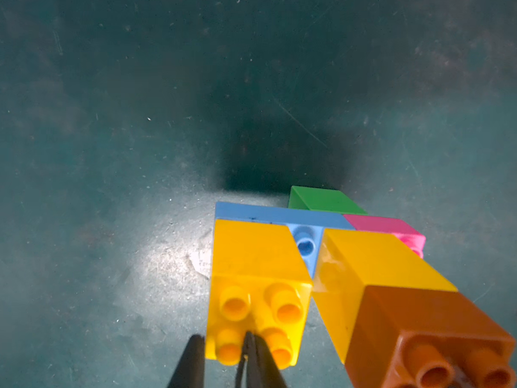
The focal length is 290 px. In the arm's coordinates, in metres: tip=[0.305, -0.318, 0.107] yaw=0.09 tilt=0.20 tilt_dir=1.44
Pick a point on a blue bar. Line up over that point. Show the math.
Blue bar: at (263, 212)
Spot straight below the gripper: (226, 356)
Error right in the image ≈ 0.019 m
Error up in the image ≈ 0.030 m
Image right, in the arm's axes = (cos(yaw), sin(yaw)) = (cos(0.09), sin(0.09)) = (0.996, 0.090)
Image up, in the arm's axes = (-sin(yaw), cos(yaw)) = (-0.090, 0.996)
Move = error right * image right + error up * image up = 0.019 * (0.996, 0.090) + 0.030 * (-0.090, 0.996) = (0.016, 0.032) m
New position = tip + move = (0.305, -0.318) + (0.016, 0.032) = (0.321, -0.286) m
Distance to move = sqrt(0.016^2 + 0.032^2) = 0.036 m
Already lined up (within 0.02 m)? 0.036 >= 0.02, so no
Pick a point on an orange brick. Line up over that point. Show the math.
Orange brick: at (428, 329)
Spot straight below the gripper: (226, 356)
Error right in the image ≈ 0.050 m
Error up in the image ≈ 0.023 m
Image right, in the arm's axes = (cos(yaw), sin(yaw)) = (cos(0.09), sin(0.09)) = (0.996, 0.090)
Image up, in the arm's axes = (-sin(yaw), cos(yaw)) = (-0.090, 0.996)
Move = error right * image right + error up * image up = 0.050 * (0.996, 0.090) + 0.023 * (-0.090, 0.996) = (0.048, 0.027) m
New position = tip + move = (0.305, -0.318) + (0.048, 0.027) = (0.353, -0.291) m
Distance to move = sqrt(0.048^2 + 0.027^2) = 0.055 m
Already lined up (within 0.02 m)? 0.055 >= 0.02, so no
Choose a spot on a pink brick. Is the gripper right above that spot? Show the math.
Pink brick: at (383, 226)
Spot straight below the gripper: (226, 356)
Error right in the image ≈ 0.073 m
Error up in the image ≈ 0.024 m
Image right, in the arm's axes = (cos(yaw), sin(yaw)) = (cos(0.09), sin(0.09)) = (0.996, 0.090)
Image up, in the arm's axes = (-sin(yaw), cos(yaw)) = (-0.090, 0.996)
Move = error right * image right + error up * image up = 0.073 * (0.996, 0.090) + 0.024 * (-0.090, 0.996) = (0.071, 0.030) m
New position = tip + move = (0.305, -0.318) + (0.071, 0.030) = (0.376, -0.288) m
Distance to move = sqrt(0.071^2 + 0.030^2) = 0.077 m
Lined up (within 0.02 m)? 0.077 >= 0.02, so no
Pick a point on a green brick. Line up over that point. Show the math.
Green brick: at (324, 200)
Spot straight below the gripper: (226, 356)
Error right in the image ≈ 0.056 m
Error up in the image ≈ 0.028 m
Image right, in the arm's axes = (cos(yaw), sin(yaw)) = (cos(0.09), sin(0.09)) = (0.996, 0.090)
Image up, in the arm's axes = (-sin(yaw), cos(yaw)) = (-0.090, 0.996)
Move = error right * image right + error up * image up = 0.056 * (0.996, 0.090) + 0.028 * (-0.090, 0.996) = (0.053, 0.033) m
New position = tip + move = (0.305, -0.318) + (0.053, 0.033) = (0.358, -0.285) m
Distance to move = sqrt(0.053^2 + 0.033^2) = 0.062 m
Already lined up (within 0.02 m)? 0.062 >= 0.02, so no
